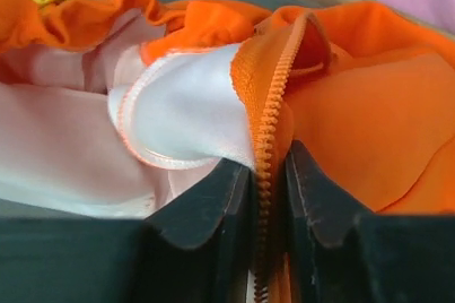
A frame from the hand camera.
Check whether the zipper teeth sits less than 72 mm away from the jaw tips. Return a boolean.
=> True
